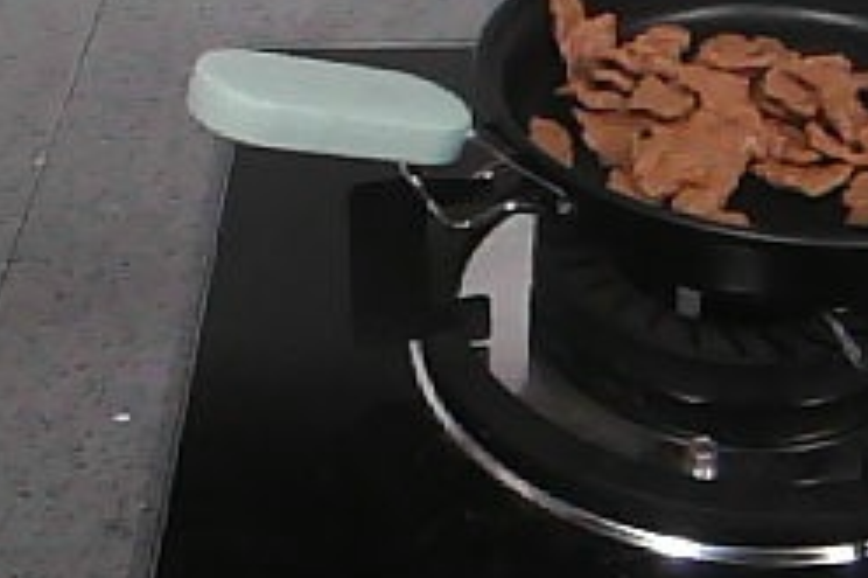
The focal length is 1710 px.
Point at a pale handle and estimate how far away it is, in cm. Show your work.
Location: (260, 99)
Opposite edges: (192, 89), (469, 128)
Size in the image = √((469 − 192)² + (128 − 89)²) = 280 px
Actual size ≈ 6.2 cm
Distance = focal length × actual size ÷ size in the image = 1710 × 6.2 ÷ 280 = 37.9 cm
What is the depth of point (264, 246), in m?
0.518
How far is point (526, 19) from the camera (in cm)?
47.1
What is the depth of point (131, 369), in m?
0.469
